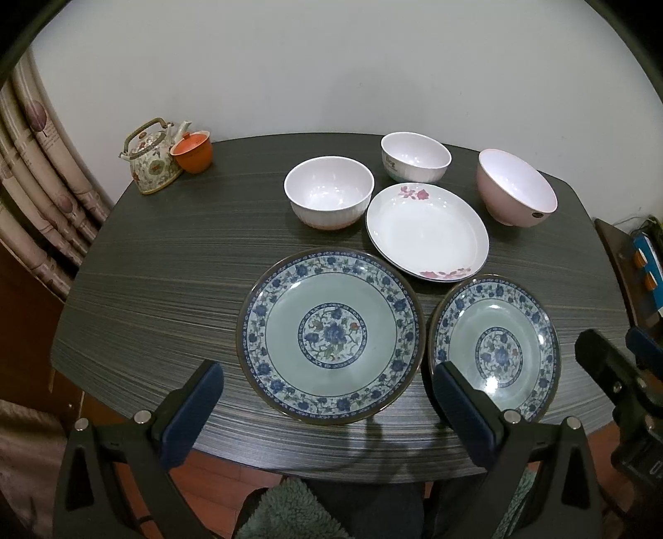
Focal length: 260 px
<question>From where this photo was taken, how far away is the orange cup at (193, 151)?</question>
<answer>36.7 centimetres</answer>
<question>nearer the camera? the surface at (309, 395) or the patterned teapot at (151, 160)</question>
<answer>the surface at (309, 395)</answer>
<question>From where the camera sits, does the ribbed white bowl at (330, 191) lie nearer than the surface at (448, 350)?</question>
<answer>no</answer>
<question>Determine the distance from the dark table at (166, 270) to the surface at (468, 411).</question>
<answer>37.8 centimetres</answer>
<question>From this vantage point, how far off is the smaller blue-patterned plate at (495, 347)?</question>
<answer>23.7 centimetres</answer>
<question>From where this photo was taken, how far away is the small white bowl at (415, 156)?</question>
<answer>36.8 centimetres</answer>
